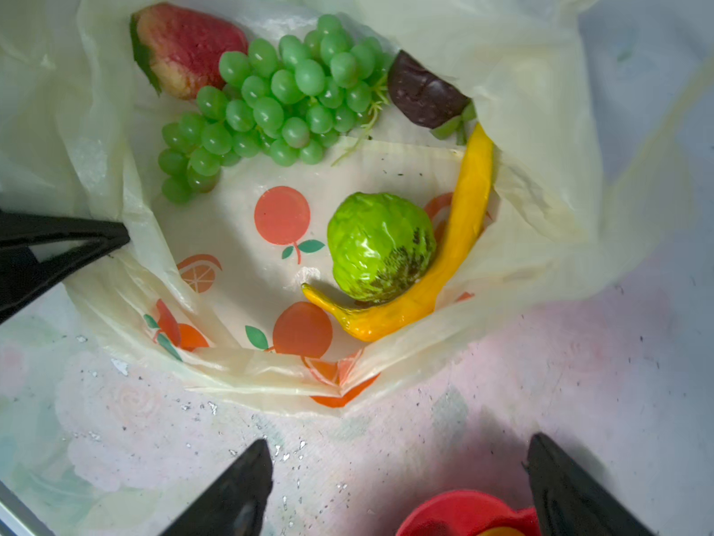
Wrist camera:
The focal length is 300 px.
Measured from the gripper's fingertips, which is farther: the banana or the green bumpy fruit at [377, 245]?
banana
In this shot, which object is farther from the gripper's fingertips, the dark brown fruit at [424, 97] or the strawberry at [187, 46]?
strawberry
